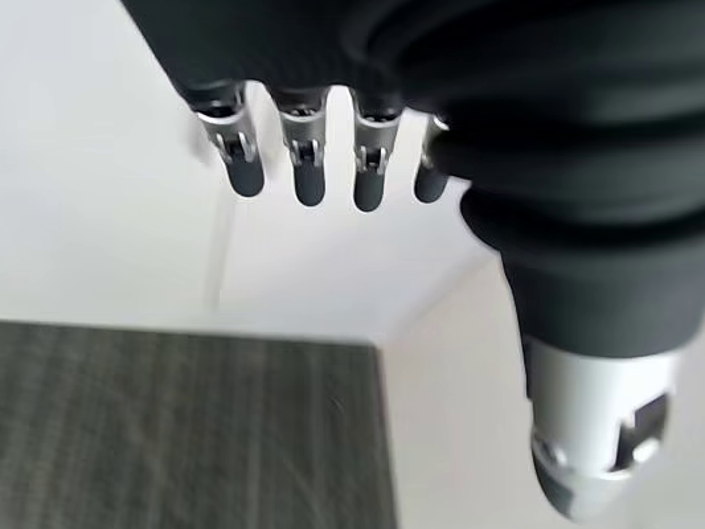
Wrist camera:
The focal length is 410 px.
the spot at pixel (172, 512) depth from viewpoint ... 615mm
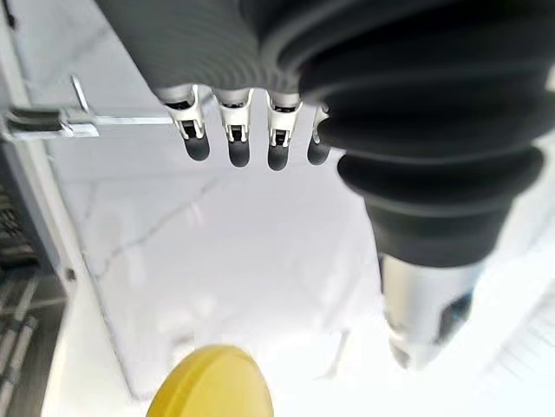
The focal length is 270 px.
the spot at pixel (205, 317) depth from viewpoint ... 810mm
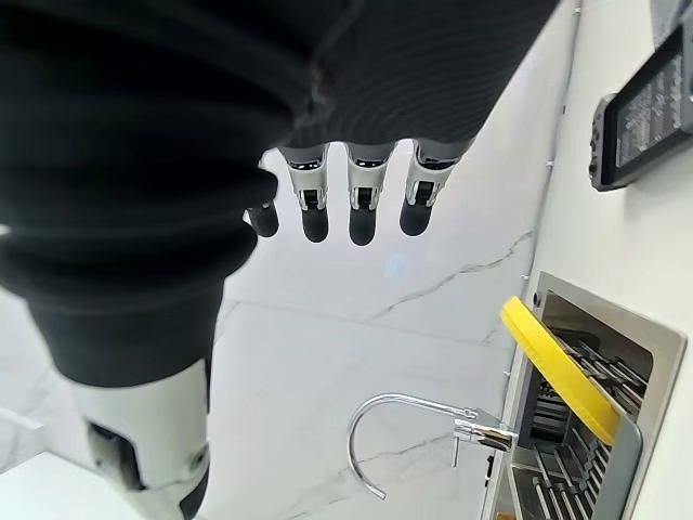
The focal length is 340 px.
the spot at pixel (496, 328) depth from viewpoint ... 695mm
